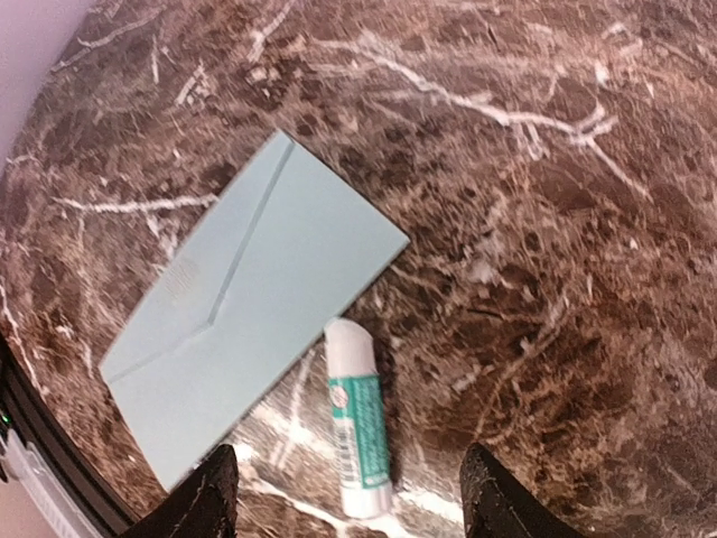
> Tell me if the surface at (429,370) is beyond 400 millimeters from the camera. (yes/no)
No
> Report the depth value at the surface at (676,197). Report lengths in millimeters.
141 millimeters
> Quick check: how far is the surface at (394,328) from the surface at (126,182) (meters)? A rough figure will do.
0.25 meters
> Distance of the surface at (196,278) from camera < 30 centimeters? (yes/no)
Yes
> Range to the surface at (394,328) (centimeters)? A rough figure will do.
18 centimeters
